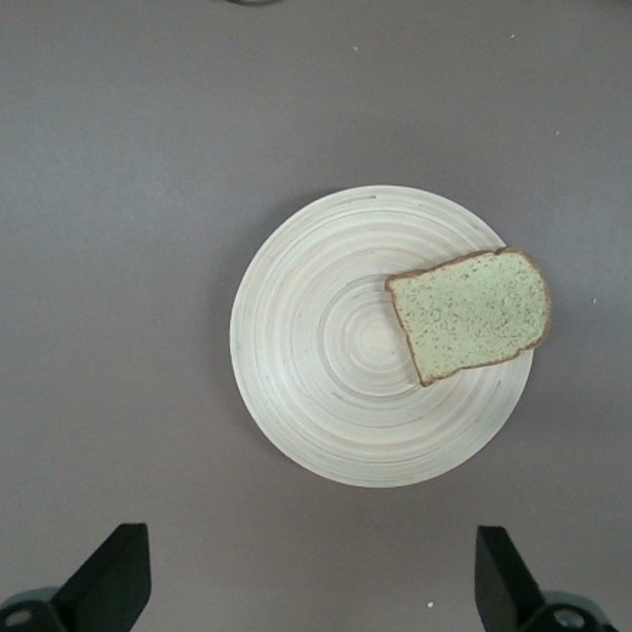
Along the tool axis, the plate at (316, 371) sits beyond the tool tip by 41.0 centimeters.
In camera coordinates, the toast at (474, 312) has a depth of 53.8 centimeters.
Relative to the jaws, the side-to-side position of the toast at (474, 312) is 13.2 centimeters right.
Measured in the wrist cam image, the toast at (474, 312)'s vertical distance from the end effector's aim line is 6.5 centimeters up.
